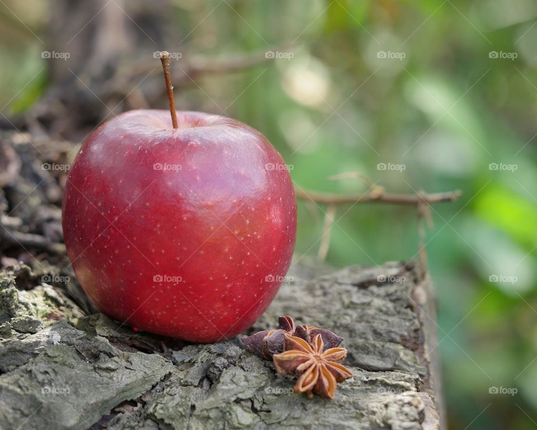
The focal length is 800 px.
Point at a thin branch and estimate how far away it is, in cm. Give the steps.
Pixel: (375, 197)
Opposite edges: (297, 197), (457, 198)
Size in pixels = √((457 − 297)² + (198 − 197)²) = 160 px
Actual size ≈ 6.7 cm
Depth = focal length × actual size / size in pixels = 800 × 6.7 / 160 = 33.5 cm
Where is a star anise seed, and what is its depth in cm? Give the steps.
Pixel: (276, 338)
Opposite edges: (244, 342), (342, 338)
Size in pixels = √((342 − 244)² + (342 − 338)²) = 98 px
Actual size ≈ 3.0 cm
Depth = focal length × actual size / size in pixels = 800 × 3.0 / 98 = 24.5 cm
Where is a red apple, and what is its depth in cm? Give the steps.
Pixel: (180, 222)
Opposite edges: (83, 145), (272, 298)
Size in pixels = √((272 − 83)² + (298 − 145)²) = 243 px
Actual size ≈ 7.5 cm
Depth = focal length × actual size / size in pixels = 800 × 7.5 / 243 = 24.7 cm
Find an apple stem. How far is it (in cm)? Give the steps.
Pixel: (169, 86)
Opposite edges: (163, 51), (175, 128)
Size in pixels = √((175 − 163)² + (128 − 51)²) = 78 px
Actual size ≈ 2.5 cm
Depth = focal length × actual size / size in pixels = 800 × 2.5 / 78 = 25.6 cm
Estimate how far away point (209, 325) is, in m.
0.254
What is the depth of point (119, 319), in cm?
25.9
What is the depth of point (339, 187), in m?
0.441
